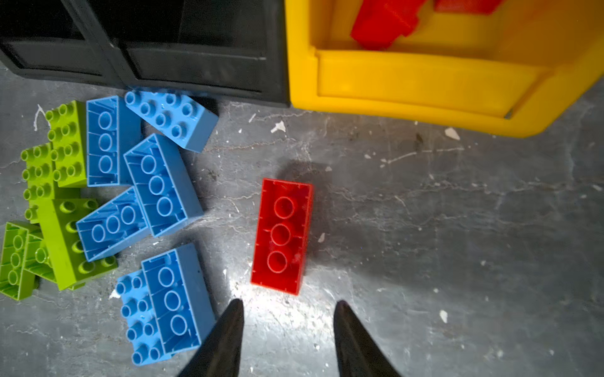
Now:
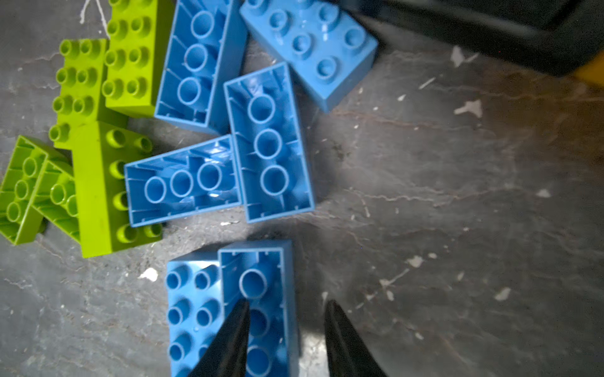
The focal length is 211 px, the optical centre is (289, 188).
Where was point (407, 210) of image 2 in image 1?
[259, 201]
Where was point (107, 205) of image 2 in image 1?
[68, 252]
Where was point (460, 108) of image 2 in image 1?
[273, 128]
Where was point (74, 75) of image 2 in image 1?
[33, 172]
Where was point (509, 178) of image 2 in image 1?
[308, 165]
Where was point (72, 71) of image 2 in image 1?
[32, 169]
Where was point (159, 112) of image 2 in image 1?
[89, 183]
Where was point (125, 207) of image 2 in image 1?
[81, 250]
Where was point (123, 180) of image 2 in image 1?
[76, 233]
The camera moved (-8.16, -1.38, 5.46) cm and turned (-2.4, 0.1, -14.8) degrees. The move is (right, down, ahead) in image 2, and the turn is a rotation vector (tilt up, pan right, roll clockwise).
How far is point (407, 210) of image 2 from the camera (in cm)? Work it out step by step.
In image 1: (259, 201)
Lens distortion: small
Corrected for the turn = (259, 201) rotated by (2.4, -0.1, 14.8) degrees = (257, 184)
Shift in x = 257 - 407 = -150 px
Pixels from centre = 257 - 289 = -32 px
Depth = (focal length · move right - pixels from centre · move ahead) / shift = (211 · (-8.16) - (-32) · 5.46) / (-150) = (-1721.76 - (-174.72)) / (-150) = -1547.04 / (-150) = 10.3 cm
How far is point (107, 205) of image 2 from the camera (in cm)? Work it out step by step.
In image 1: (68, 252)
Lens distortion: small
Corrected for the turn = (68, 252) rotated by (2.4, -0.1, 14.8) degrees = (61, 185)
Shift in x = 61 - 107 = -46 px
Pixels from centre = 61 - 289 = -228 px
Depth = (focal length · move right - pixels from centre · move ahead) / shift = (211 · (-8.16) - (-228) · 5.46) / (-46) = (-1721.76 - (-1244.88)) / (-46) = -476.88 / (-46) = 10.4 cm
